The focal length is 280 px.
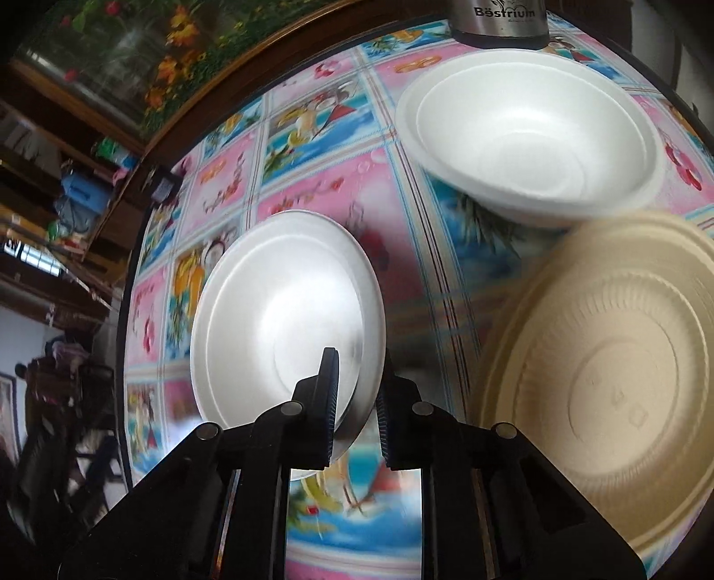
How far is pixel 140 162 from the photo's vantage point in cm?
88.9

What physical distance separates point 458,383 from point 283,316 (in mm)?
108

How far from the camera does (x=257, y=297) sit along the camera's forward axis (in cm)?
16.2

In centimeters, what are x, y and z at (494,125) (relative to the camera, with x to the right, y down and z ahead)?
(9.3, -11.0, 13.9)

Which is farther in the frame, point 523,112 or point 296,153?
point 296,153

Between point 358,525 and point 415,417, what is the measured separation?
0.109 m

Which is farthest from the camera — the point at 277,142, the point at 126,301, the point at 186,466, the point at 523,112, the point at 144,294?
the point at 126,301

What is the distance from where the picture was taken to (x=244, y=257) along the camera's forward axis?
156mm

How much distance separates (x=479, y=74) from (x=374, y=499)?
0.262m

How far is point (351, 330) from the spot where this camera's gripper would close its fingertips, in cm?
2.3

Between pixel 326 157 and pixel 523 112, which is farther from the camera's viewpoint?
pixel 326 157

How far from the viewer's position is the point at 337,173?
20.0cm

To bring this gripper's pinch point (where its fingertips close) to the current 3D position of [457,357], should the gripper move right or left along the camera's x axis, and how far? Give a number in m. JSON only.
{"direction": "right", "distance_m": 0.050}

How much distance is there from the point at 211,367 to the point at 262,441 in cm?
11.2

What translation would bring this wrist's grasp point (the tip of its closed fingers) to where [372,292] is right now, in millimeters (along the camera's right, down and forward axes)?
(6, -36, -24)

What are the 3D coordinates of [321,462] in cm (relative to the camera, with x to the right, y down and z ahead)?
(-0.9, 4.7, 6.5)

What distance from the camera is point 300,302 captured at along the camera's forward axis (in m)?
0.165

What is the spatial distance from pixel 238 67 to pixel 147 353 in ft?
3.319

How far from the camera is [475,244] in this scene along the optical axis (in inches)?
5.44

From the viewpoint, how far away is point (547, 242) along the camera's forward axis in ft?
0.392

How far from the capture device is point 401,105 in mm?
124

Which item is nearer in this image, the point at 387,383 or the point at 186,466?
the point at 186,466

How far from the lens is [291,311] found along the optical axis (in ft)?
0.544

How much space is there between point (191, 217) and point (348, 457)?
1.053 feet

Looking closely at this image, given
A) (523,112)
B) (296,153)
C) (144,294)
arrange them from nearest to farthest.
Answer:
(523,112) → (296,153) → (144,294)

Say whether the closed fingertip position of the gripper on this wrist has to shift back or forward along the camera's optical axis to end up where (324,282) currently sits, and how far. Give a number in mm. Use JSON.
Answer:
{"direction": "forward", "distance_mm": 29}

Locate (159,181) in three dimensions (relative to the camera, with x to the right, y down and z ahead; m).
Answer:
(-0.305, -0.173, 0.326)
